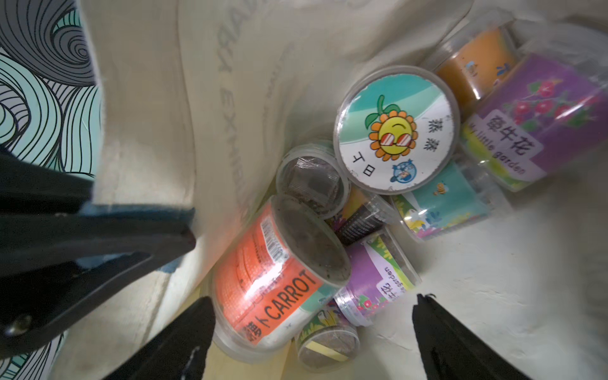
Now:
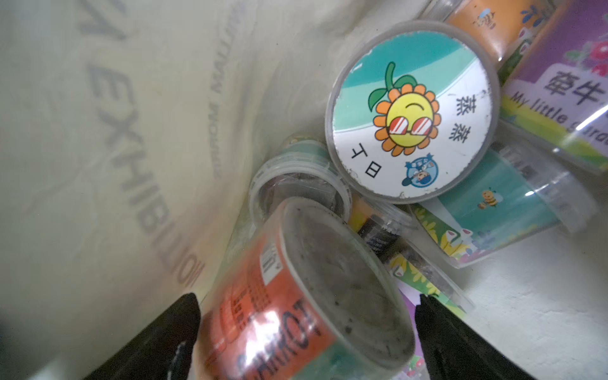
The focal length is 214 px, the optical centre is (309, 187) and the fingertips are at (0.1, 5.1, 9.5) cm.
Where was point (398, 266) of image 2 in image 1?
[371, 237]
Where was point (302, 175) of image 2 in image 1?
[317, 160]
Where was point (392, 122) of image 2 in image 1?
[382, 136]
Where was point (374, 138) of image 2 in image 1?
[369, 148]
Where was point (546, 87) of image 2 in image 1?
[487, 124]
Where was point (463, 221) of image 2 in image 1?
[423, 205]
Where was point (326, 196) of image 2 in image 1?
[331, 180]
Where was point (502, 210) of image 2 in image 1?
[448, 197]
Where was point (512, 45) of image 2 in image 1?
[487, 90]
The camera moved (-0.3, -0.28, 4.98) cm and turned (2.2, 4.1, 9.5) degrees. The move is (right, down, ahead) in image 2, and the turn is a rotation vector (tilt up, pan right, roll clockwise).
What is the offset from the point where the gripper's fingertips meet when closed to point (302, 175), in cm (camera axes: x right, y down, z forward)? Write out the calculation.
Match in image 1: (317, 160)
Lens distortion: small
Without the rotation = (317, 160) rotated by (-2.2, -4.1, -9.5) degrees = (298, 169)
Shift in y = 169 − 175 = -6 px, too small to triangulate
Estimated depth ≈ 13.6 cm
Right of the camera = (x − centre x) × depth ÷ focal length = (302 − 309) × 13.6 ÷ 214 = -0.4 cm
Down from the camera = (y − centre y) × depth ÷ focal length = (175 − 187) × 13.6 ÷ 214 = -0.8 cm
Offset = (right, down, depth) − fingertips = (-0.4, -0.8, 13.6) − (0.1, 5.1, 9.5) = (-0.5, -5.9, 4.1) cm
Would the fingertips close on that exact spot? no
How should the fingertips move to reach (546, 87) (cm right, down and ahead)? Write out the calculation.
Match in image 1: (487, 124)
Lens distortion: small
Without the rotation = (487, 124) rotated by (-2.2, -4.1, -9.5) degrees = (450, 110)
Shift in x = 450 − 546 = -96 px
Pixels from centre = 450 − 309 = 141 px
Depth = (focal length × move right − pixels from centre × move ahead) ÷ shift = (214 × (-0.3) − 141 × 4.98) ÷ (-96) = (-64.2 − 702.18) ÷ (-96) = -766.38 ÷ (-96) = 8.0 cm
Right of the camera ≈ 8.9 cm
Down from the camera ≈ -3.5 cm
Offset = (right, down, depth) − fingertips = (8.9, -3.5, 8.0) − (0.1, 5.1, 9.5) = (8.8, -8.6, -1.5) cm
Would the fingertips close on that exact spot? no
